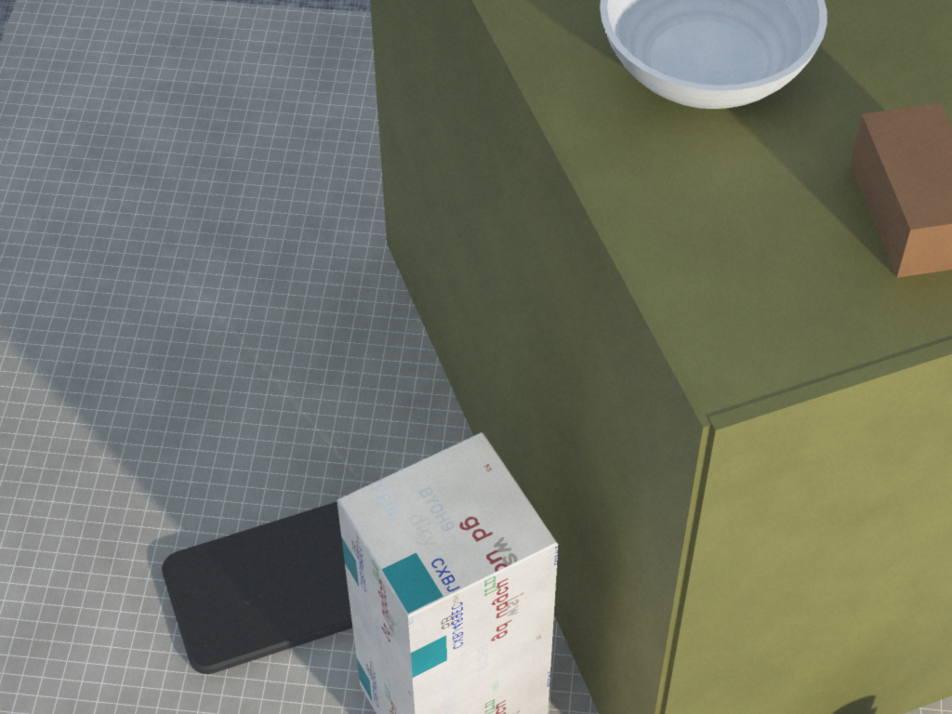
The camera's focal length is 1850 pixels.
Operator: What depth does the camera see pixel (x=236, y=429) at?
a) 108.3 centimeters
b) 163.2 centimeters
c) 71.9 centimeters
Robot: a
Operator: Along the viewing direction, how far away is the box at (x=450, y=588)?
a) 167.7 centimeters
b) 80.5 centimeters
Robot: b
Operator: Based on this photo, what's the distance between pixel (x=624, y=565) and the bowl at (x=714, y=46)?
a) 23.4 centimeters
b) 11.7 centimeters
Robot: a
